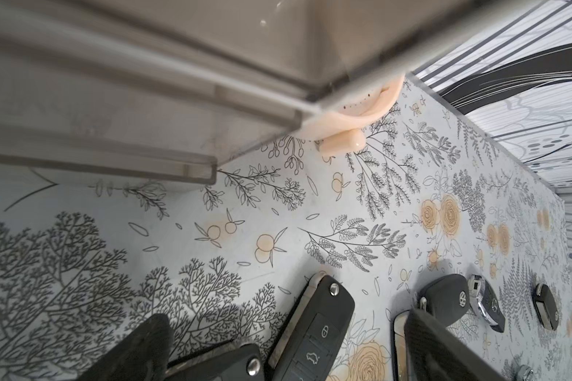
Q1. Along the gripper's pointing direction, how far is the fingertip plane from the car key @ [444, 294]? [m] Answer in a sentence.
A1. Projected onto the approach axis, the distance from the fingertips to the car key @ [444, 294] comes to 0.087 m.

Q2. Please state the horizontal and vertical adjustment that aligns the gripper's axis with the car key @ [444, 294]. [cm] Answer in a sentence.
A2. The sideways and vertical offset from the gripper's axis to the car key @ [444, 294] is 13.8 cm right and 8.8 cm down.

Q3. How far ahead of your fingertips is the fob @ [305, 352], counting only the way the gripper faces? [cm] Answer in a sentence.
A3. The forward distance from the fingertips along the tool axis to the fob @ [305, 352] is 1.6 cm.

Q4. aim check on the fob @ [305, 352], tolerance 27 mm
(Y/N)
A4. N

